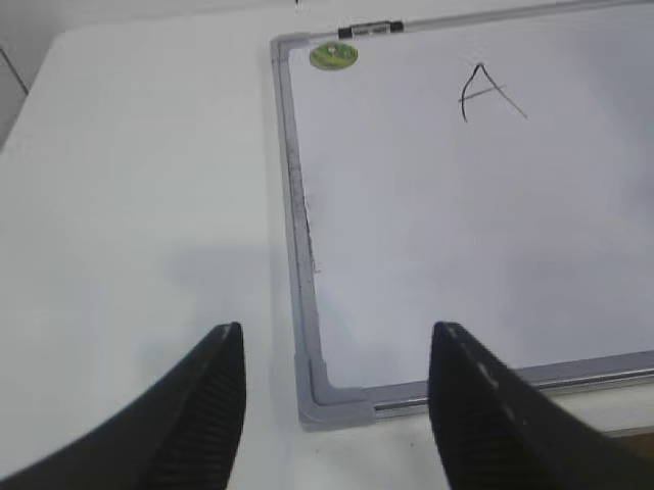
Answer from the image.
please estimate depth for the blackboard at (293, 203)
432 millimeters
please estimate depth for the point at (639, 278)
357 millimeters
please estimate depth for the point at (149, 461)
66 millimeters
please estimate depth for the point at (418, 383)
319 millimeters
please estimate depth for the point at (402, 94)
514 millimeters
please estimate depth for the point at (99, 339)
367 millimeters
Compute the norm of the vector from the blackboard at (293, 203) to the point at (582, 173).
245 millimeters
dist the point at (402, 94) to the point at (639, 278)?
273 millimeters
